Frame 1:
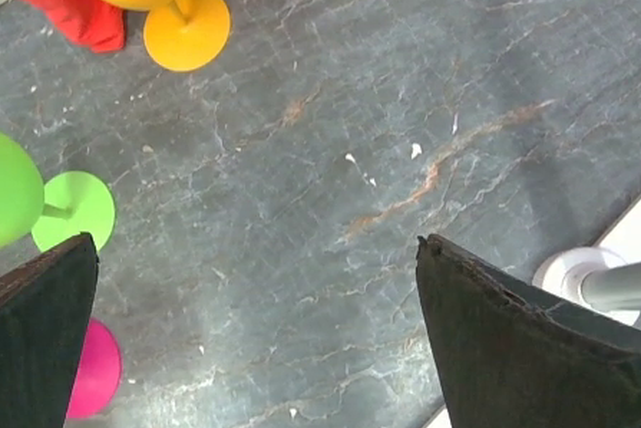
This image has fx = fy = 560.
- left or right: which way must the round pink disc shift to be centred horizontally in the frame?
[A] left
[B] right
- B
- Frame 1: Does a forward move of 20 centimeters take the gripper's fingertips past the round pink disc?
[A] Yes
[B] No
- A
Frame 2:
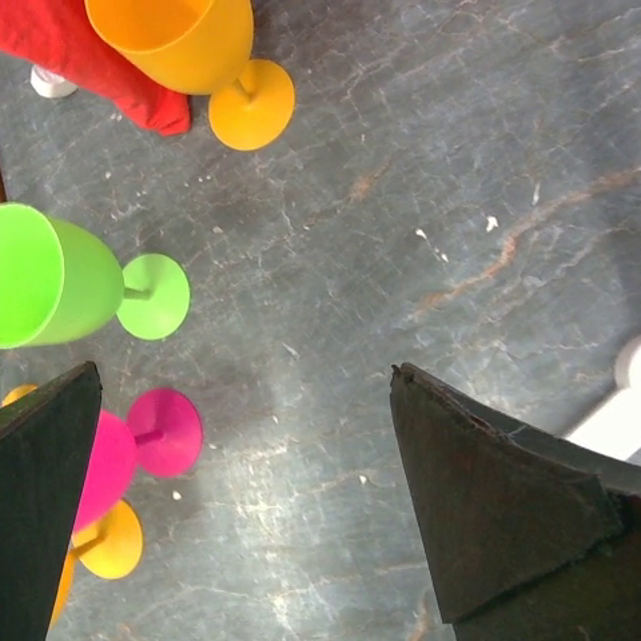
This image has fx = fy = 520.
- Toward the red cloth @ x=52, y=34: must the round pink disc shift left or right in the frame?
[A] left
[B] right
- A
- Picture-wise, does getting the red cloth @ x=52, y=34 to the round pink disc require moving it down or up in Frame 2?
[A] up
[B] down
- B
